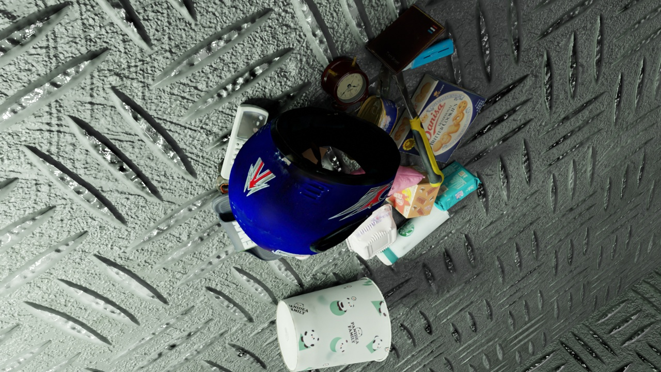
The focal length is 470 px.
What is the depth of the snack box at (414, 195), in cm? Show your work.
Edges: (395, 208), (441, 183)
Actual span across the line of sight ≈ 12.9 cm
Span in the image = sqrt((441 - 395)^2 + (208 - 183)^2) = 52 px
Distance from the camera = focal length * actual span / span in the image = 470 * 12.9 / 52 = 116.6 cm
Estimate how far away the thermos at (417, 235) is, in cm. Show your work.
Edges: (380, 260), (439, 210)
Actual span across the line of sight ≈ 21.5 cm
Span in the image = sqrt((439 - 380)^2 + (260 - 210)^2) = 77 px
Distance from the camera = focal length * actual span / span in the image = 470 * 21.5 / 77 = 131.2 cm
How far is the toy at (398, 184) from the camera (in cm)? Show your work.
Edges: (351, 174), (418, 171)
Actual span across the line of sight ≈ 14.7 cm
Span in the image = sqrt((418 - 351)^2 + (174 - 171)^2) = 67 px
Distance from the camera = focal length * actual span / span in the image = 470 * 14.7 / 67 = 103.1 cm
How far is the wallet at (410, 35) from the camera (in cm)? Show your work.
Edges: (379, 60), (429, 15)
Actual span across the line of sight ≈ 12.6 cm
Span in the image = sqrt((429 - 379)^2 + (60 - 15)^2) = 67 px
Distance from the camera = focal length * actual span / span in the image = 470 * 12.6 / 67 = 88.4 cm
